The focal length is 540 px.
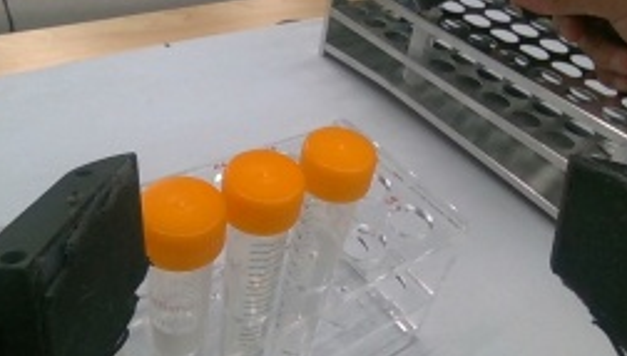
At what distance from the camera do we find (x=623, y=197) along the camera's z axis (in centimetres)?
8.3

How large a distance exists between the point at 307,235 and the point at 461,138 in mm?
227

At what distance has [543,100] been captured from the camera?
34.1 cm

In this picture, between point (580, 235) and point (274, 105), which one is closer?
point (580, 235)

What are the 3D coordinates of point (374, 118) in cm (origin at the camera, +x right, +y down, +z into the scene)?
(4.3, -4.3, 38.9)

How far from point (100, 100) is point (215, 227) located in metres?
0.27

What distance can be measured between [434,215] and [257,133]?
174mm

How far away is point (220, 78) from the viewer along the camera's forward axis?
39.9cm

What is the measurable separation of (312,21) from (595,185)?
441 millimetres

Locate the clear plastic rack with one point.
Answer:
(414, 202)

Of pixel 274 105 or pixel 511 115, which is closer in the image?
pixel 511 115

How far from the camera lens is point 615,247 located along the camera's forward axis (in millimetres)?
85

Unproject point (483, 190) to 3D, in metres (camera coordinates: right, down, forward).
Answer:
(0.107, 0.008, 0.344)

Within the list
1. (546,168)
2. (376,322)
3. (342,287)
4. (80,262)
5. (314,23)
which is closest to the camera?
(80,262)

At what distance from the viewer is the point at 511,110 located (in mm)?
334

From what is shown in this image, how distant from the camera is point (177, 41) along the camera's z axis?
0.48m

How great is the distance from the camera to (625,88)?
307 millimetres

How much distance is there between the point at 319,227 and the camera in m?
0.15
